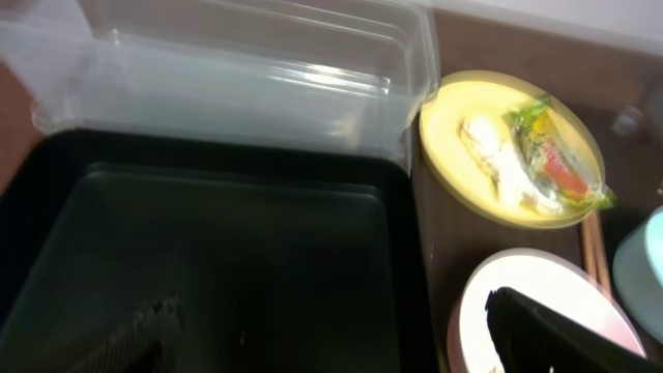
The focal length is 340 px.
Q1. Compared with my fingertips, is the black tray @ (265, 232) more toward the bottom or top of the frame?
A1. top

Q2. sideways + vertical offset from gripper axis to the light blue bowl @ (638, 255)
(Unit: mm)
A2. right 236mm, then down 88mm

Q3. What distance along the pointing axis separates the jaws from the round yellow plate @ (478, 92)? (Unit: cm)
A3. 31.5cm

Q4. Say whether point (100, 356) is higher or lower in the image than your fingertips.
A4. lower

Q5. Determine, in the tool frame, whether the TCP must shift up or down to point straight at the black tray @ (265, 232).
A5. down

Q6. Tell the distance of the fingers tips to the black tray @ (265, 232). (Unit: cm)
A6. 17.4cm

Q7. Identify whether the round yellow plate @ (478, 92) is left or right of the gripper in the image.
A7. right

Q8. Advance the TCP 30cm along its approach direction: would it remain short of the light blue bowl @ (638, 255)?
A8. no

